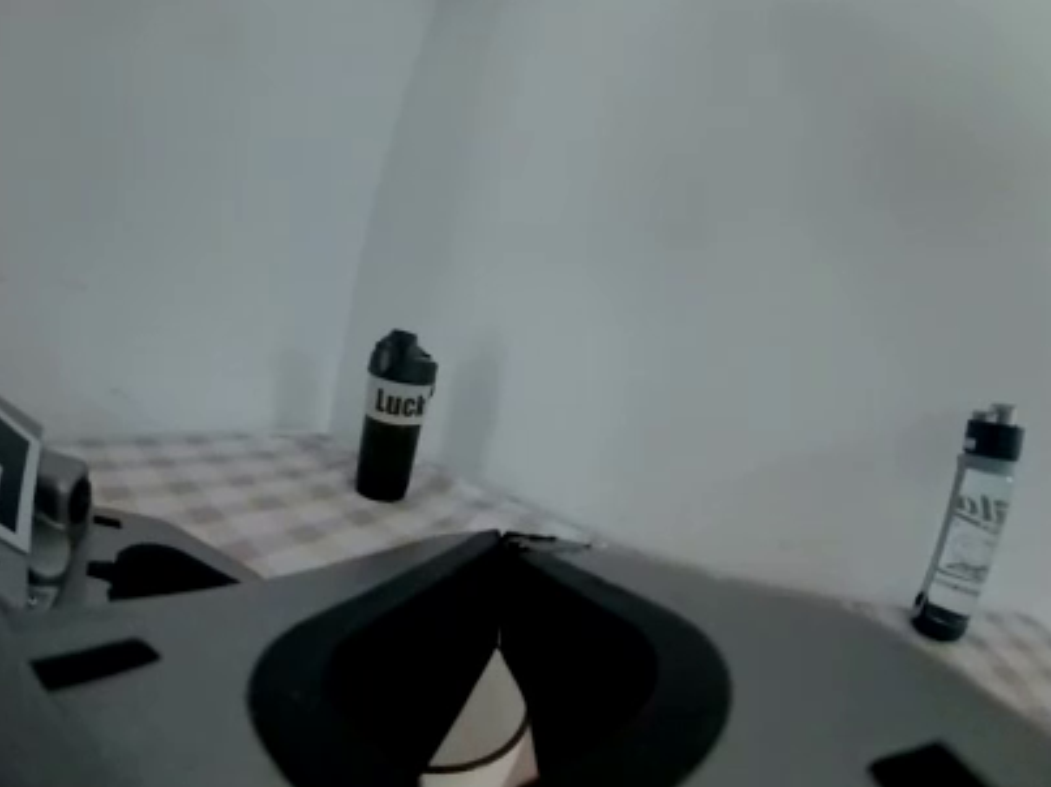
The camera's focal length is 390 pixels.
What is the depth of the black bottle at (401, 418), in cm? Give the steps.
Actual size ≈ 7.9 cm
Endpoints: (362, 413), (424, 421)
Size in the image = √((424 - 362)² + (421 - 413)²) = 63 px
Depth = focal length × actual size / size in the image = 390 × 7.9 / 63 = 48.9 cm
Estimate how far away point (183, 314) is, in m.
0.51
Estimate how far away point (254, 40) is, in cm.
49.8
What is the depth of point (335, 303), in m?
0.74
